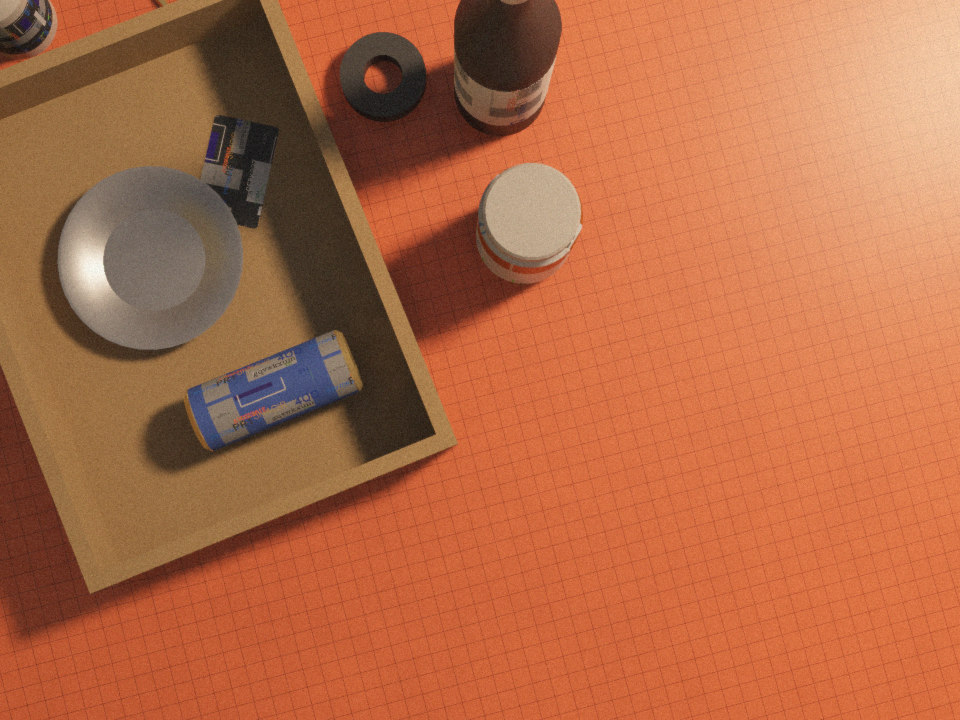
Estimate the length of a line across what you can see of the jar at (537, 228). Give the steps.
True size ≈ 7.5 cm
Edge pixels: (481, 200), (572, 245)
Apparent size = √((572 − 481)² + (245 − 200)²) = 102 px
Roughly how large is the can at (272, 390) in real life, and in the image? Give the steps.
True size ≈ 13.5 cm
Edge pixels: (191, 423), (353, 358)
Apparent size = √((353 − 191)² + (423 − 358)²) = 175 px
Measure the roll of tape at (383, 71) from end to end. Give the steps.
True size ≈ 7.3 cm
Edge pixels: (383, 32), (383, 121)
Apparent size = 121 − 32 = 89 px
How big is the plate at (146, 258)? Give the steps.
True size ≈ 14.7 cm
Edge pixels: (58, 258), (242, 258)
Apparent size = 242 − 58 = 184 px
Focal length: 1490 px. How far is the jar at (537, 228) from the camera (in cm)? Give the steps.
Depth = focal length × true size ÷ apparent size = 1490 × 7.5 ÷ 102 = 109.6 cm
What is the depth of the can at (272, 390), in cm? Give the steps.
Depth = focal length × true size ÷ apparent size = 1490 × 13.5 ÷ 175 = 114.9 cm
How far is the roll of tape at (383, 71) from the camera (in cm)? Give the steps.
Depth = focal length × true size ÷ apparent size = 1490 × 7.3 ÷ 89 = 122.2 cm
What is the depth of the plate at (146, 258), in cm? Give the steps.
Depth = focal length × true size ÷ apparent size = 1490 × 14.7 ÷ 184 = 119.0 cm
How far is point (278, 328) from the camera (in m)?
1.21
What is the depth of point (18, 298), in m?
1.21
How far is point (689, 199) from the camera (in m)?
1.23
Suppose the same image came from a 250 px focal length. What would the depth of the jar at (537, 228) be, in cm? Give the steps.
Depth = focal length × true size ÷ apparent size = 250 × 7.5 ÷ 102 = 18.4 cm
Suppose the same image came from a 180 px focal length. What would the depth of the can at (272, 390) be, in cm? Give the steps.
Depth = focal length × true size ÷ apparent size = 180 × 13.5 ÷ 175 = 13.9 cm
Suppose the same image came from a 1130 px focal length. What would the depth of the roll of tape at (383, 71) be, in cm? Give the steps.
Depth = focal length × true size ÷ apparent size = 1130 × 7.3 ÷ 89 = 92.7 cm
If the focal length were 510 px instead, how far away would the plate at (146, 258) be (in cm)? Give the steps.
Depth = focal length × true size ÷ apparent size = 510 × 14.7 ÷ 184 = 40.7 cm
